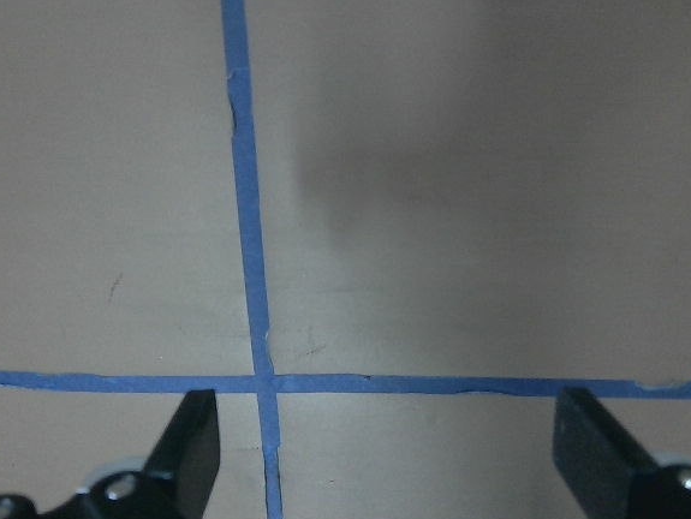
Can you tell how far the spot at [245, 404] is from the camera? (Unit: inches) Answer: 11 in, roughly.
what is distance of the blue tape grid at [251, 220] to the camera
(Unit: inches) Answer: It's 10 in away.
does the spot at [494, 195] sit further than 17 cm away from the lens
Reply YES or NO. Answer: YES
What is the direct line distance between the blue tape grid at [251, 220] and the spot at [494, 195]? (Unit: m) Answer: Around 0.11 m, point to point.
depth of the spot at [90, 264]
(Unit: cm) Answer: Close to 27 cm.
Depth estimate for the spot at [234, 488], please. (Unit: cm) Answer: Looks like 30 cm.
